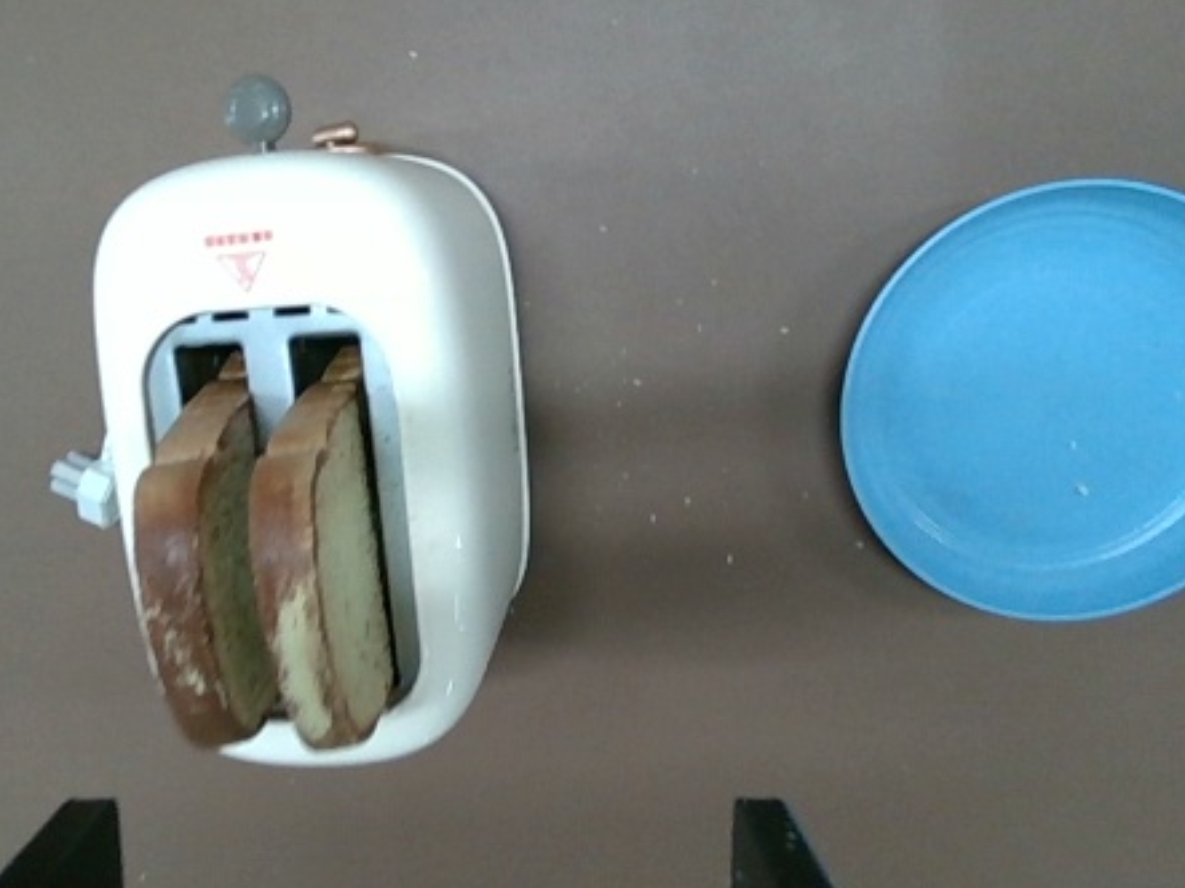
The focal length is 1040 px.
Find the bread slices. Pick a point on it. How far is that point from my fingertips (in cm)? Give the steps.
Where the fingertips would meet: at (430, 820), depth ≈ 16.4 cm
Bread slices: at (268, 557), depth ≈ 29.1 cm
Forward = object depth - fingertip depth = 29.1 - 16.4 = 12.7 cm
Right of the fingertips ≈ -5.3 cm
Down from the fingertips ≈ -2.6 cm
Total distance = √(forward² + right² + down²) = √(12.7² + (-5.3)² + (-2.6)²) = 14.0 cm
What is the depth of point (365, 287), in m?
0.343
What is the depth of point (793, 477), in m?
0.499
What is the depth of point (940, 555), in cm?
48.3
